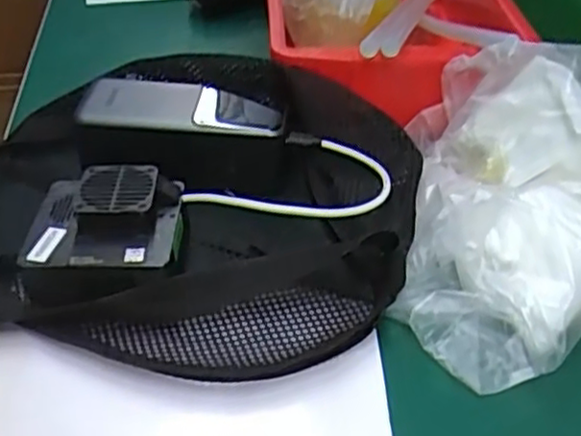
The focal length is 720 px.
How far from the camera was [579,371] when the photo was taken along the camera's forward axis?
34.4 cm

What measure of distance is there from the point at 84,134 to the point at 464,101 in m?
0.232

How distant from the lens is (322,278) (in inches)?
14.85

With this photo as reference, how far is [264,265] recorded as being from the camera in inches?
14.68

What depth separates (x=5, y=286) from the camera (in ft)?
1.281

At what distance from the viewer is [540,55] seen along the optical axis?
1.312ft

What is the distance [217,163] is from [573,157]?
21.0 cm

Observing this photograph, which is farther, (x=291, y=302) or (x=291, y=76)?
(x=291, y=76)

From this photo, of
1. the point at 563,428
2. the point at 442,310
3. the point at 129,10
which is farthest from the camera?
the point at 129,10

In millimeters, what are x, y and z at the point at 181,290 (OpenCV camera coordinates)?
(-56, 37, 371)

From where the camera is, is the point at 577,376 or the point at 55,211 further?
the point at 55,211

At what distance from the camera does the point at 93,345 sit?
0.352 metres

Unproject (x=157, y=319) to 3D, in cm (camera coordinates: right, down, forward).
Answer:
(-6.9, 5.3, 37.5)

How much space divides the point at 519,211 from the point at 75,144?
271 mm

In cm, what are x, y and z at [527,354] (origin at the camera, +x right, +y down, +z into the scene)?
(11.6, 6.7, 34.8)

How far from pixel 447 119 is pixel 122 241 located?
21.7 centimetres

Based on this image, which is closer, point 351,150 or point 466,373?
point 466,373

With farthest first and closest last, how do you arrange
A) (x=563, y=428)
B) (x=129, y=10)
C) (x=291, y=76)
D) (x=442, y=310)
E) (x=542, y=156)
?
(x=129, y=10), (x=291, y=76), (x=542, y=156), (x=442, y=310), (x=563, y=428)

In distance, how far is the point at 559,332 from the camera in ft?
1.137

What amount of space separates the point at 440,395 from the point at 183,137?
20.7cm

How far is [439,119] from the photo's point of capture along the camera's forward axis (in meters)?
0.457

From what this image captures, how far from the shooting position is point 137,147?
443mm

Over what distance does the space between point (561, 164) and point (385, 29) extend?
5.49 inches
